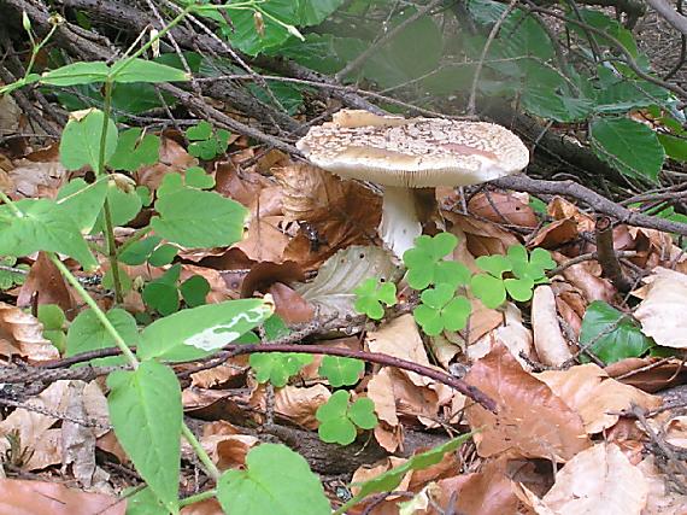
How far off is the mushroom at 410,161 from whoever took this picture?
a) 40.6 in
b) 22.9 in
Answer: b
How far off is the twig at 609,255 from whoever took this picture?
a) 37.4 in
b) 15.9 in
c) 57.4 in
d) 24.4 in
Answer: d
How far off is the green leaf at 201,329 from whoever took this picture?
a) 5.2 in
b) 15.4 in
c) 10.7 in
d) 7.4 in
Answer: b
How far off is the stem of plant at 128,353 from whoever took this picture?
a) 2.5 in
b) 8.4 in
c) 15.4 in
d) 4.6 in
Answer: c
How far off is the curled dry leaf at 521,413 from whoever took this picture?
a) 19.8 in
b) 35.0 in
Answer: a
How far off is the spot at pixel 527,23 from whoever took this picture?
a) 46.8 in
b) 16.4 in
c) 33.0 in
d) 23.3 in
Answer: c
